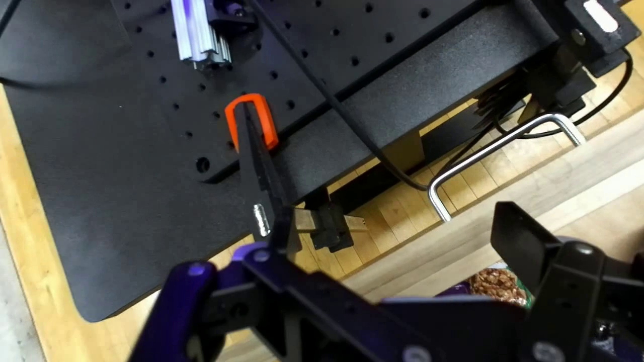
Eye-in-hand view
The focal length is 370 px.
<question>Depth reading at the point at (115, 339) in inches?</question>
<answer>48.0 inches</answer>
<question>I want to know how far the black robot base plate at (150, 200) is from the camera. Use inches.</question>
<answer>11.2 inches</answer>
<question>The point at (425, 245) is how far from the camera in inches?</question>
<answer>7.9 inches</answer>
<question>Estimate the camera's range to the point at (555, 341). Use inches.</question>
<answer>2.8 inches</answer>
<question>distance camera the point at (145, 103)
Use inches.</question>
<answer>11.7 inches</answer>
